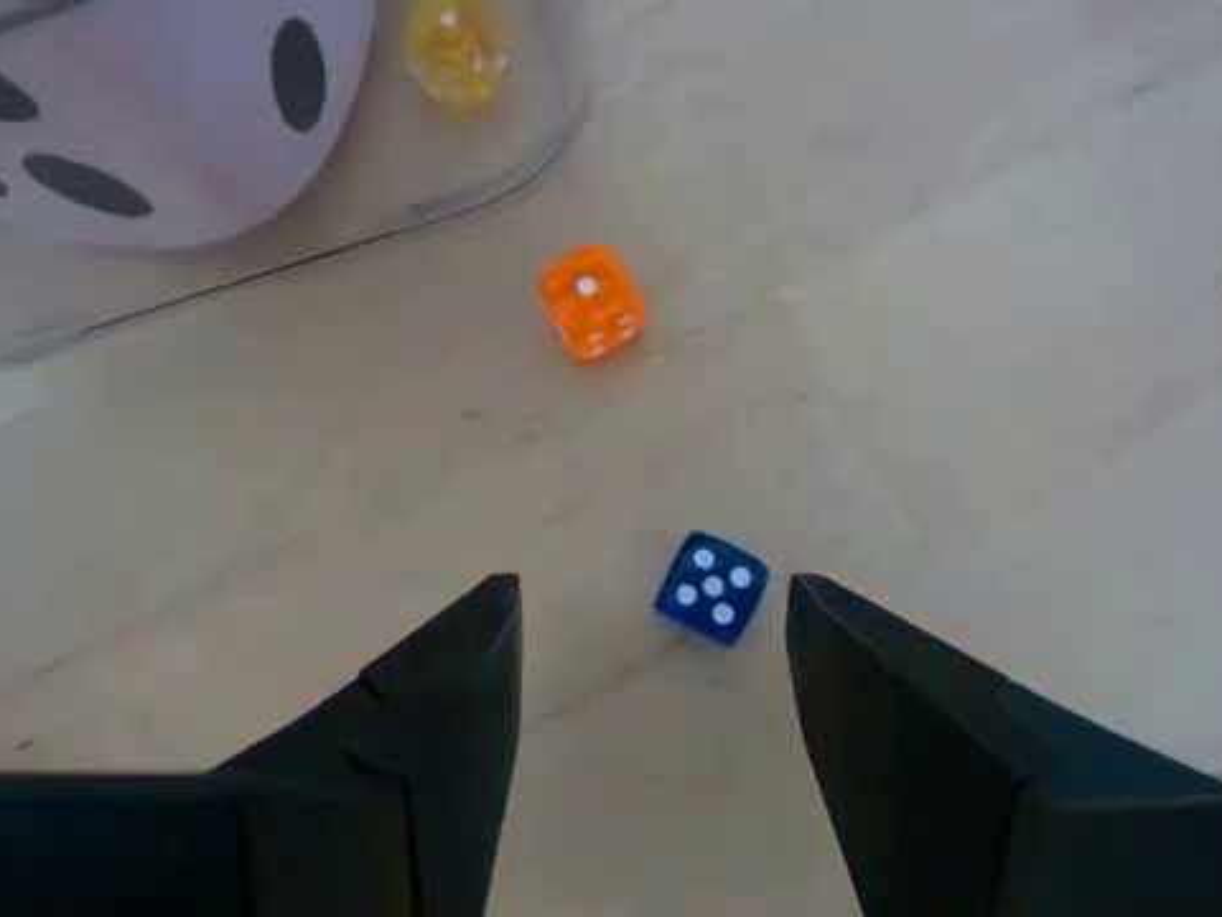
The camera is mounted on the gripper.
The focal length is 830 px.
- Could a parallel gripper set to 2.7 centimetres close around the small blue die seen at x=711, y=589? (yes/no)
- yes
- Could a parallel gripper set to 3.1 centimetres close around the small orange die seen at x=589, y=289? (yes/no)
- yes
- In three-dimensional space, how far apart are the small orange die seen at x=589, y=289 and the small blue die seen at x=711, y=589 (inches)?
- Somewhere around 2.1 inches.
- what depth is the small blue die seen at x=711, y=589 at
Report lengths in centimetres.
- 12.6 centimetres.
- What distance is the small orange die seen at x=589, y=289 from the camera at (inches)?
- I'd say 5.4 inches.
